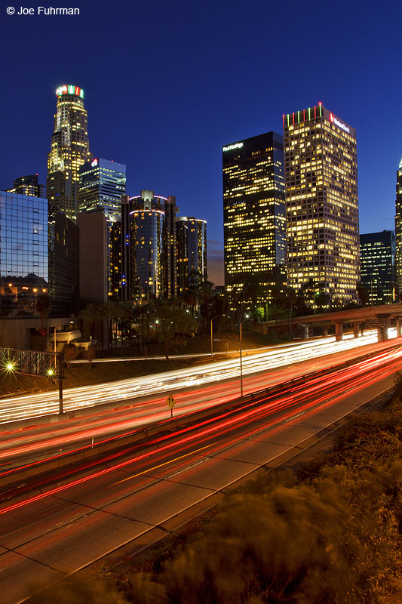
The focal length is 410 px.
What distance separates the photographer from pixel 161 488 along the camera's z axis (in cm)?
1611

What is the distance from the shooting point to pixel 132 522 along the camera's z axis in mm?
13336

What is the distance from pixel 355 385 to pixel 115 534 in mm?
31843

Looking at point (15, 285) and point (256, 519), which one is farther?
point (15, 285)

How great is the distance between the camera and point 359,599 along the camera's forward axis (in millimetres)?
8062

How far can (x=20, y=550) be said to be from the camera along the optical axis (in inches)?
463

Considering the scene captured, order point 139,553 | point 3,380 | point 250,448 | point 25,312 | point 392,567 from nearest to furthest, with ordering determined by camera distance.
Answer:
point 392,567 < point 139,553 < point 250,448 < point 3,380 < point 25,312

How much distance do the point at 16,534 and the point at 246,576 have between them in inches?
327

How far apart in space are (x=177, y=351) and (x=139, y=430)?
43708 mm

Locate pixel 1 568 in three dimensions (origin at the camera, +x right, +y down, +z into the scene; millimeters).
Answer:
(-5296, 7045, 10922)

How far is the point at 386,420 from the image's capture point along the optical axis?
20828 millimetres

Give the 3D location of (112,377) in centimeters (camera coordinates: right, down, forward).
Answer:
(-1059, 910, 4947)

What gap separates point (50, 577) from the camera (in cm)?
1035

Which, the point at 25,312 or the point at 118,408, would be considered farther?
the point at 25,312

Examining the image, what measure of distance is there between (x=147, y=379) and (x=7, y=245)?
49.8m

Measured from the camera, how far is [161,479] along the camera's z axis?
1697 cm

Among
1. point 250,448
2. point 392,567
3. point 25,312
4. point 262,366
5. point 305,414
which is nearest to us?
point 392,567

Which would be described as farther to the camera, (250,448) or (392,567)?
(250,448)

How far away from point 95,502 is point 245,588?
28.8 ft

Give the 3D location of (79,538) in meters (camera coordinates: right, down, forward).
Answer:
(-3.64, 7.09, 12.35)

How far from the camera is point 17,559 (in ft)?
37.1

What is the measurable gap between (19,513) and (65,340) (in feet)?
219

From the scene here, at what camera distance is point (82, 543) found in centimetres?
1205
